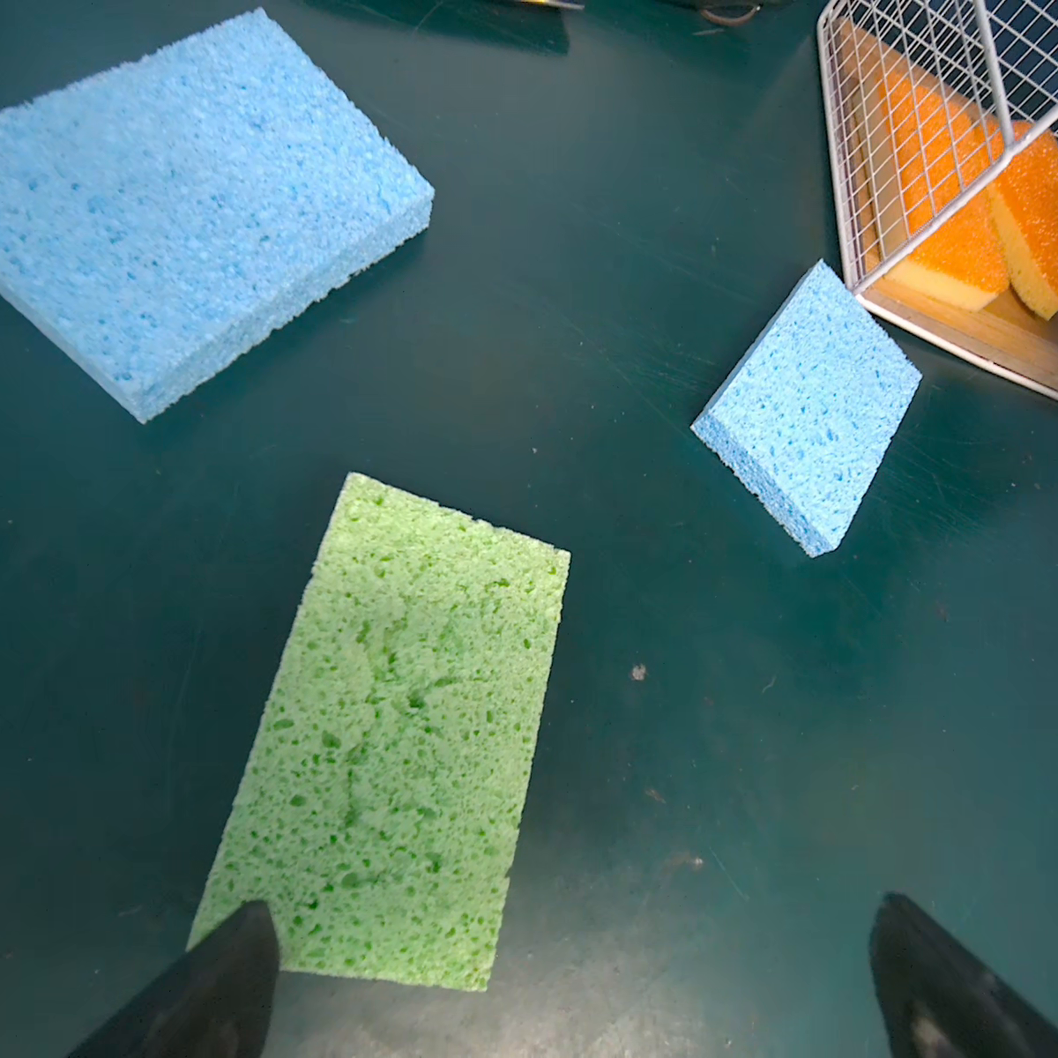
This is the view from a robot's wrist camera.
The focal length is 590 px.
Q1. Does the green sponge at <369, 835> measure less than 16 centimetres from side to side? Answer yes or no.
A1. Yes

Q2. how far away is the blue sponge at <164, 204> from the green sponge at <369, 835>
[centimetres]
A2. 16.9 centimetres

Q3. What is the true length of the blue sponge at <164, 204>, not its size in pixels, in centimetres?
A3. 11.6 centimetres

